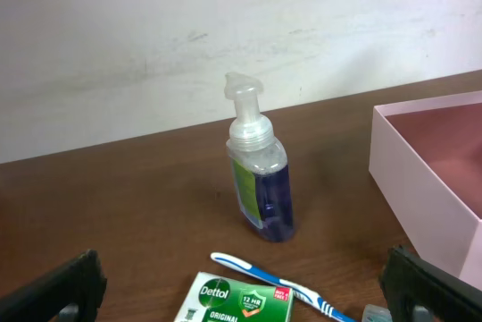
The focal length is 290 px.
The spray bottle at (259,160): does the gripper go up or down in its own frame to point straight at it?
For pointing at the spray bottle at (259,160), the required vertical shift in the tool frame is down.

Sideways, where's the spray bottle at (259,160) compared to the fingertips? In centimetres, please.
I'd say 1.3 cm to the right.

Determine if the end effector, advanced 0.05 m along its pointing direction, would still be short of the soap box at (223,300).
Yes

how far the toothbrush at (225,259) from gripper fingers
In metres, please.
About 0.213 m from the toothbrush at (225,259).

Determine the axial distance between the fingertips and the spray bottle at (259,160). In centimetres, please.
16.6 cm or so.

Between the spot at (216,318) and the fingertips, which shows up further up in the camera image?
In the camera image, the fingertips appear further up.

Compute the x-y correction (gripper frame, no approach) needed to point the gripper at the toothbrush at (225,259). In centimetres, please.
To line the gripper up with the toothbrush at (225,259) in its own frame, it should move 2.0 cm to the left and 14.8 cm down.

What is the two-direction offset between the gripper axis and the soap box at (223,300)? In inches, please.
The in-plane displacement from the gripper axis to the soap box at (223,300) amounts to 0.7 in to the left and 5.2 in down.

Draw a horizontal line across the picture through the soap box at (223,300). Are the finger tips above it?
Yes.

